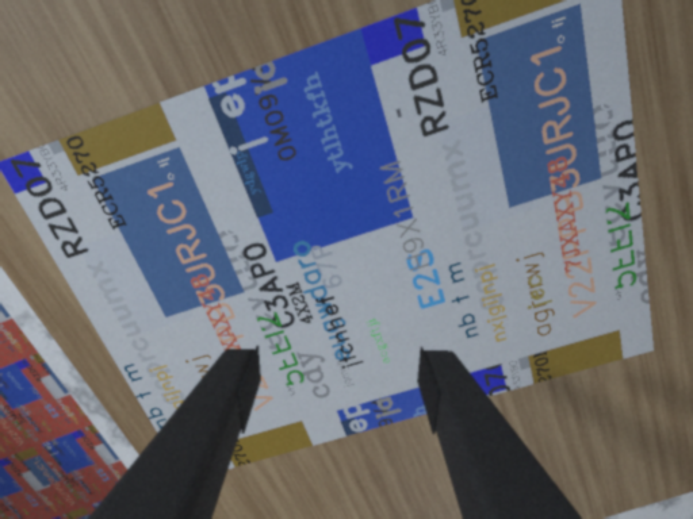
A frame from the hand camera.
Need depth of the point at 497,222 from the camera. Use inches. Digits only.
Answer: 8
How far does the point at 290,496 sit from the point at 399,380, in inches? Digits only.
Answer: 4
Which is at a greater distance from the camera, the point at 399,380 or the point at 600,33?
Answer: point at 399,380
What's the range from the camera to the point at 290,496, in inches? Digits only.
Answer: 10
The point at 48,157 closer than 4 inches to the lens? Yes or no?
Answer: No
